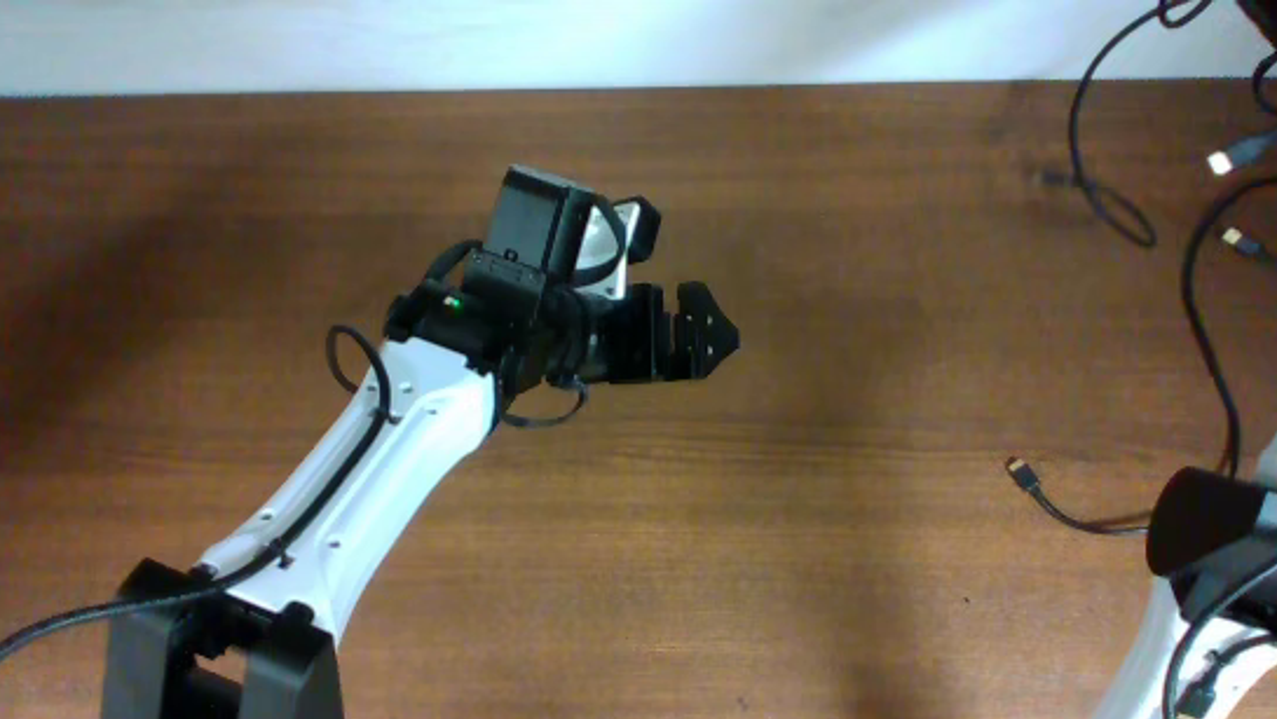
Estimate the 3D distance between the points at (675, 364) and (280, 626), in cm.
35.7
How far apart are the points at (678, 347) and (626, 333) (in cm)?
3.6
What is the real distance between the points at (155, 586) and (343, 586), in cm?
7.7
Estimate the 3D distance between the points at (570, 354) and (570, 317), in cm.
2.4
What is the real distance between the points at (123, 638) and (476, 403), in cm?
20.2
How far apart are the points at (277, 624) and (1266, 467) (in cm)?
47.1
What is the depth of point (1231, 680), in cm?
58.4
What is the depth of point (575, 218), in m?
0.644
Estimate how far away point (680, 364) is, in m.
0.720
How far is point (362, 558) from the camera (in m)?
0.495
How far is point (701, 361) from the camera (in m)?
0.712
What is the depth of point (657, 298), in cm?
71.2
